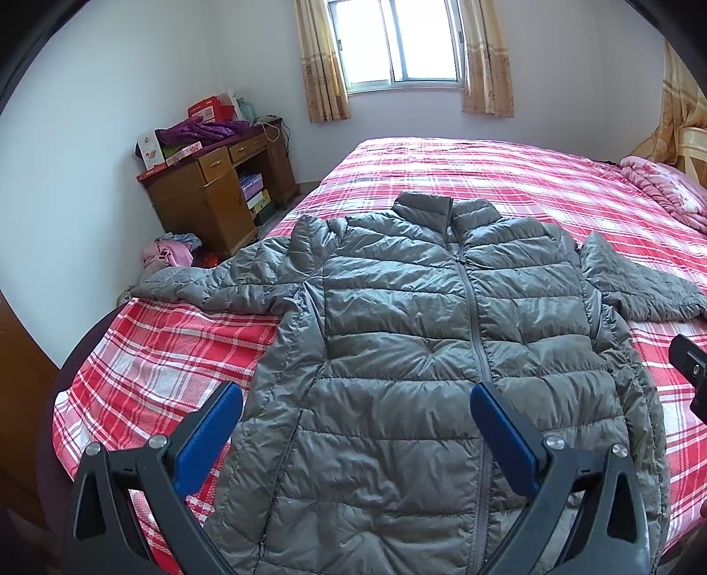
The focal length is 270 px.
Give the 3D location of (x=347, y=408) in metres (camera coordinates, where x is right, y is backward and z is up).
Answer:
(-0.008, -0.229, -0.092)

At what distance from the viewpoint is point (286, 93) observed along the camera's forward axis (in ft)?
5.688

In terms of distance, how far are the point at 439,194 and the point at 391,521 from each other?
0.631 metres

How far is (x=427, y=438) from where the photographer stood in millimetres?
199

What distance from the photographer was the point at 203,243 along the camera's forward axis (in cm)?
159.0

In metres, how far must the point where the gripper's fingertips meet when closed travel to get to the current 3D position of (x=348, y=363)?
0.135

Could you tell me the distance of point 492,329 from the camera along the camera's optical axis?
26.8 centimetres

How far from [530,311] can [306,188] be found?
2.435 meters

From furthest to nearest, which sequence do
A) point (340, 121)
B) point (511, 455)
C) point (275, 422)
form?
point (340, 121) → point (275, 422) → point (511, 455)

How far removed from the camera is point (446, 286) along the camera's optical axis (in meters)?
0.316

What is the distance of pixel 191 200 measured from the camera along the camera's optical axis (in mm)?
1361

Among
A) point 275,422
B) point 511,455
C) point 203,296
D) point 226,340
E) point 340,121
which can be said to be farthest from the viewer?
point 340,121

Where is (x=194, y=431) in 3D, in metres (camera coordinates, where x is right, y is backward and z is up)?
(-0.053, -0.072, -0.042)

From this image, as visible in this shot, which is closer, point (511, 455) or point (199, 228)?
point (511, 455)

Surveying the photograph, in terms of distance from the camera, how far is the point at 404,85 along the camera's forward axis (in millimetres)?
1580

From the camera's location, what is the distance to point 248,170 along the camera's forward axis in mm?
1889

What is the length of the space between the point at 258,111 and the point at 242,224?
119.0cm

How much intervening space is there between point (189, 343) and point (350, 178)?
0.639 meters

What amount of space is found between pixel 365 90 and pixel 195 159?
1.388 meters

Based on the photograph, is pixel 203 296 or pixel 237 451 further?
pixel 203 296

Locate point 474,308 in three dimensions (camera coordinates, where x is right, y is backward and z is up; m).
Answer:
(0.134, -0.290, -0.005)

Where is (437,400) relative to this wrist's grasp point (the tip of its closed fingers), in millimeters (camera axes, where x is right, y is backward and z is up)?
(70, -86, -47)

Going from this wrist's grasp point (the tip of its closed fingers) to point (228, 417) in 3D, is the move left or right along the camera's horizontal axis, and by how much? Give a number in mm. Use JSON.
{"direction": "left", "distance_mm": 52}

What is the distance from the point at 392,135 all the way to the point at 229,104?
54.61 inches

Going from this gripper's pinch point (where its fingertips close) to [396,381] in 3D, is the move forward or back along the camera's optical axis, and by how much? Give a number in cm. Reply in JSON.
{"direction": "forward", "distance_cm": 10.9}

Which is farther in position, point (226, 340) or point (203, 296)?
point (203, 296)

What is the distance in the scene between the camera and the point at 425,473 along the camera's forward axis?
0.183 meters
